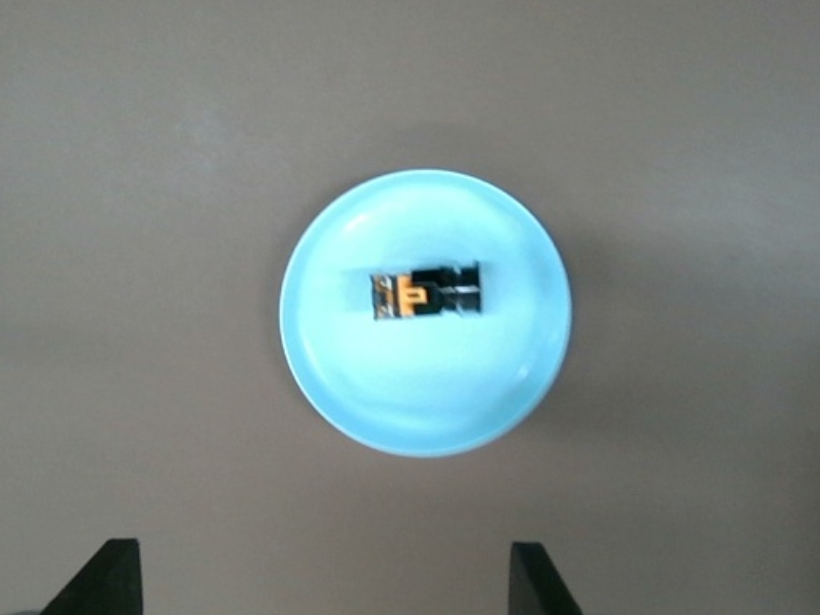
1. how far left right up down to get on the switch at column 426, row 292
4.7 centimetres to the right and 7.1 centimetres up
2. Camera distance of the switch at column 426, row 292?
approx. 37.8 centimetres
